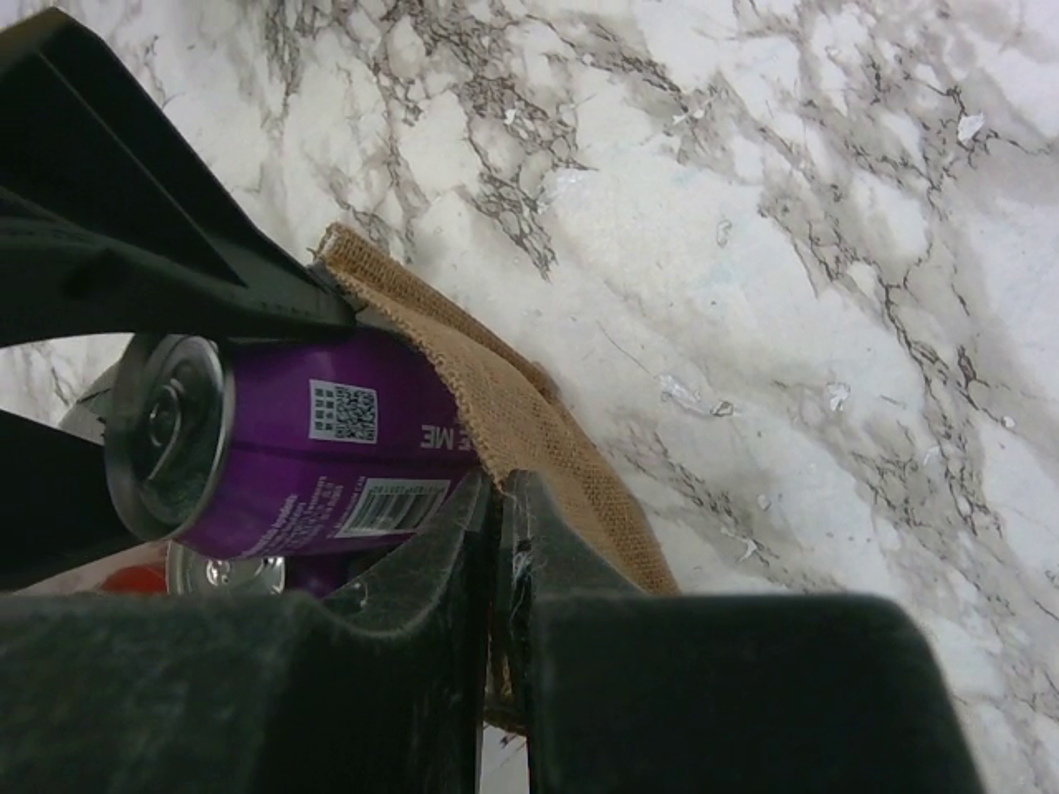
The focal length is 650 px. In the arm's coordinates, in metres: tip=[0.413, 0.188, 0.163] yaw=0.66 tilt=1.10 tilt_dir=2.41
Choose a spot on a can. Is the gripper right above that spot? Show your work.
Can: pixel (249, 450)
Going straight down, the gripper lands at: (593, 497)
Offset right in the image ≈ -0.044 m
Offset up in the image ≈ 0.006 m
Image right, in the arm's axes = (cos(yaw), sin(yaw)) = (cos(0.66), sin(0.66)) = (0.790, 0.613)
Image up, in the arm's axes = (-sin(yaw), cos(yaw)) = (-0.613, 0.790)
Move = offset right * image right + offset up * image up = -0.044 * (0.790, 0.613) + 0.006 * (-0.613, 0.790) = (-0.038, -0.022) m
New position = tip + move = (0.413, 0.188) + (-0.038, -0.022) = (0.375, 0.166) m
Distance to move = sqrt((-0.038)^2 + (-0.022)^2) = 0.044 m
Lined up (within 0.02 m)? 0.044 >= 0.02, so no
